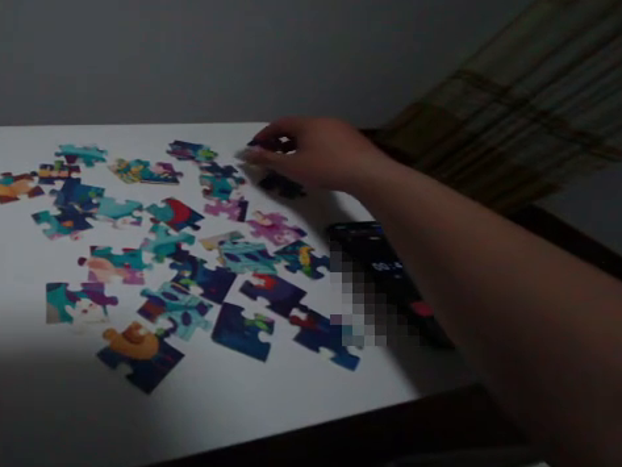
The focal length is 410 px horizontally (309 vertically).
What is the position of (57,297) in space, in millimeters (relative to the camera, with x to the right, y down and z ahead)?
(-174, 69, 270)

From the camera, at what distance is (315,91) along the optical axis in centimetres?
200.5

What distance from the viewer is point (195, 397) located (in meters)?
0.28

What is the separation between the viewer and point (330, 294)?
1.347ft

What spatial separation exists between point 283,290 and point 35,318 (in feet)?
0.69

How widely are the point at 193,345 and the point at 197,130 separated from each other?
0.38 m

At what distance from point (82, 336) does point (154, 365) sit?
5.5 cm

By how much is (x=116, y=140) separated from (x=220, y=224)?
0.19 m

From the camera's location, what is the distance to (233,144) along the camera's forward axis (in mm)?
544

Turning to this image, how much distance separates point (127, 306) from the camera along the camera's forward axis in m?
0.30

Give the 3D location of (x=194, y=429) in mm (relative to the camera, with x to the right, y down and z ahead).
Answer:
(-66, 158, 261)

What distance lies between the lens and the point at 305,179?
0.43 meters

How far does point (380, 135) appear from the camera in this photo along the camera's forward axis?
2.30 meters

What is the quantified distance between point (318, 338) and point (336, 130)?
0.807ft

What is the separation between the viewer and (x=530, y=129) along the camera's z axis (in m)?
1.97

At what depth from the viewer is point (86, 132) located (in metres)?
0.44

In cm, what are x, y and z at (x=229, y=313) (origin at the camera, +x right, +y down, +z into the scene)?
(-5.8, 8.4, 34.1)
